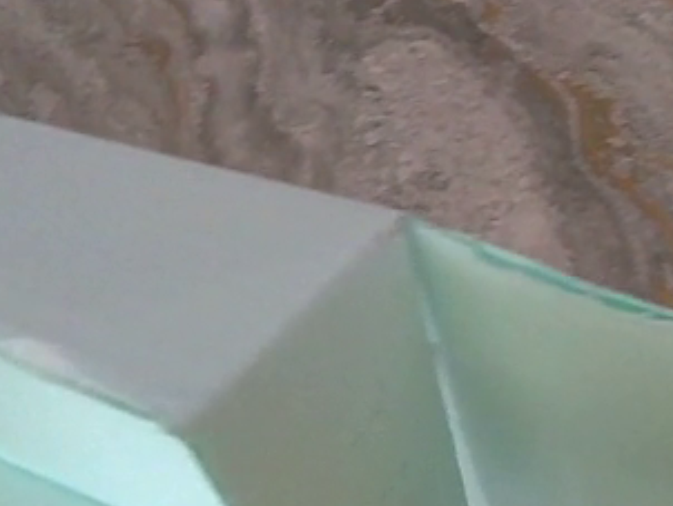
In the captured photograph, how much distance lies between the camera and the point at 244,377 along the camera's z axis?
0.252 ft

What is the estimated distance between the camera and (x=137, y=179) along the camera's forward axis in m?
0.10

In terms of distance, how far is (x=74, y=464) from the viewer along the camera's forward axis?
0.19 metres

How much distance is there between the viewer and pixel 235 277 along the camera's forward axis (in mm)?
87

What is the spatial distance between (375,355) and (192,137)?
16.0 centimetres

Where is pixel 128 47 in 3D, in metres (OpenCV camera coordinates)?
(-0.056, -0.056, 0.253)

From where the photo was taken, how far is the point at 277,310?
82mm

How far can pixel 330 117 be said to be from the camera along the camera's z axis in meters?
0.23

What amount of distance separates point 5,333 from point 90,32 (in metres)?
0.19

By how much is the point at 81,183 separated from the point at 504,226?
0.13m

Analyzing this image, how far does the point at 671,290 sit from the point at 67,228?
154 millimetres

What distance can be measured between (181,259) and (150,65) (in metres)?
0.17

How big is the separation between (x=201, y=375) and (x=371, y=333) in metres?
0.02

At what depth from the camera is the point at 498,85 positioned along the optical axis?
0.741 ft

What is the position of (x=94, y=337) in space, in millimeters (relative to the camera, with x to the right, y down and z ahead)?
(-21, 8, 81)

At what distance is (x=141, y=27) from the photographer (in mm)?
253

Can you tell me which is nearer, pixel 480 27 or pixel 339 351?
pixel 339 351

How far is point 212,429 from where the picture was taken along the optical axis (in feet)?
0.24

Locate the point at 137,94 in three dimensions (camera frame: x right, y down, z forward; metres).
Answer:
(-0.053, -0.043, 0.249)
